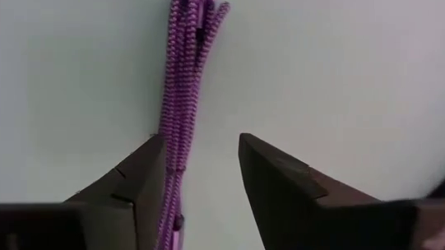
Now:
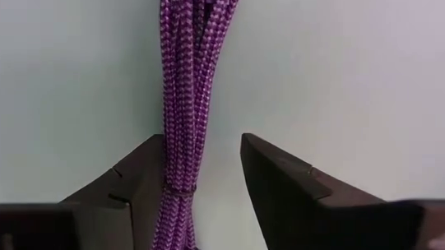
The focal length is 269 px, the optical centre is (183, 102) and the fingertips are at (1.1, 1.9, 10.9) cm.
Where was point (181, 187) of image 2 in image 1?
[176, 167]
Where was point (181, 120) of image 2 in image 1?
[179, 116]
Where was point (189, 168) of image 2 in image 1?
[183, 152]
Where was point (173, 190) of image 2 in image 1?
[170, 170]
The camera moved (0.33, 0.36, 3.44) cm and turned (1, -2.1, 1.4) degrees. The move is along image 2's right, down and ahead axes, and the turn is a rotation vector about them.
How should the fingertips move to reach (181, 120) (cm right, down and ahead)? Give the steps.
Same point in image 1: (179, 116)
Lens distortion: small
Corrected for the turn = (179, 116) rotated by (-1, 2.1, -1.4) degrees = (189, 121)
Parallax in x = 189 - 181 = 8 px, too small to triangulate
Estimated depth ≈ 10.4 cm
Right of the camera = (x - centre x) * depth / focal length = (181 - 183) * 10.4 / 269 = -0.1 cm
Down from the camera = (y - centre y) * depth / focal length = (120 - 102) * 10.4 / 269 = 0.7 cm
From the fingertips = (right, down, depth) - fingertips = (-0.1, 0.7, 10.4) - (1.1, 1.9, 10.9) = (-1.2, -1.2, -0.5) cm
If I closed now, would that point be between the fingertips? maybe
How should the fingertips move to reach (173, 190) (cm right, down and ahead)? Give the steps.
Same point in image 1: (170, 170)
Lens distortion: small
Corrected for the turn = (170, 170) rotated by (-1, 2.1, -1.4) degrees = (182, 175)
Parallax in y = 175 - 190 = -15 px
Pixels from centre = 175 - 102 = 73 px
Depth = (focal length * move down - pixels from centre * move ahead) / parallax = (269 * 0.36 - 73 * 3.44) / (-15) = (96.84 - 251.12) / (-15) = -154.28 / (-15) = 10.3 cm
Right of the camera = (x - centre x) * depth / focal length = (173 - 183) * 10.3 / 269 = -0.4 cm
Down from the camera = (y - centre y) * depth / focal length = (190 - 102) * 10.3 / 269 = 3.4 cm
From the fingertips = (right, down, depth) - fingertips = (-0.4, 3.4, 10.3) - (1.1, 1.9, 10.9) = (-1.5, 1.5, -0.6) cm
If I closed now, would that point be between the fingertips? maybe
